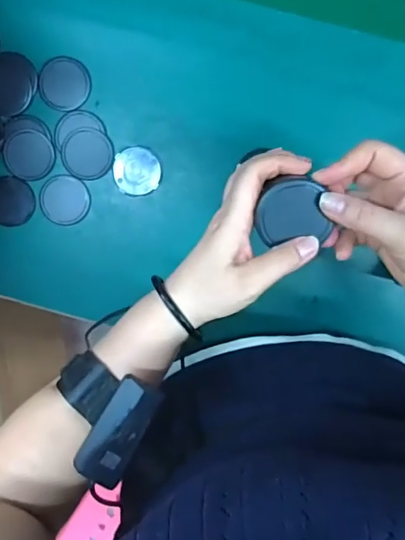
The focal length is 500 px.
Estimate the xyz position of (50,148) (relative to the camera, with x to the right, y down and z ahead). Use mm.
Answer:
(-154, -124, 487)

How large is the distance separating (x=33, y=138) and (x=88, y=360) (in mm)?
254

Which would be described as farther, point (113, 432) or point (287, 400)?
point (287, 400)

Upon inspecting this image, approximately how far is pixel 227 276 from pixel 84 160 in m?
0.230

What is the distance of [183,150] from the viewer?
501 millimetres

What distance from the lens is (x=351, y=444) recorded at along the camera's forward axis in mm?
287

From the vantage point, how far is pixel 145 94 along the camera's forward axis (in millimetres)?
488

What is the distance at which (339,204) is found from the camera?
0.337m

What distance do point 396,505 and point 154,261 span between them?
1.097 ft

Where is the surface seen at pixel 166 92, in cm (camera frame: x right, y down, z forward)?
(-3.7, -17.7, 48.9)

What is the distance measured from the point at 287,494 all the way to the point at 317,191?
200 millimetres

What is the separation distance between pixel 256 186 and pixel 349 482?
0.639 ft

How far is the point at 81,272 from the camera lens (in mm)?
511

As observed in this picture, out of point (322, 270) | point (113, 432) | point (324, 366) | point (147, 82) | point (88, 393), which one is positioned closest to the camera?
point (113, 432)

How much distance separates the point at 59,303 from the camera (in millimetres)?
513

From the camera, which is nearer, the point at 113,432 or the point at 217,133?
the point at 113,432

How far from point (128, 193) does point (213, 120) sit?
0.374ft

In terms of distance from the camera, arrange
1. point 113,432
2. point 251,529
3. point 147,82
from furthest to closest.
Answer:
point 147,82, point 113,432, point 251,529

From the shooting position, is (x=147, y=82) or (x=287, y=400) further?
(x=147, y=82)

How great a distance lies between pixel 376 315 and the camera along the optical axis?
522 millimetres

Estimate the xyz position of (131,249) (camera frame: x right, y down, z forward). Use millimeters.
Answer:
(-75, -22, 508)

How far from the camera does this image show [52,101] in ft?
1.582

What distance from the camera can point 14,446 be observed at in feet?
1.104
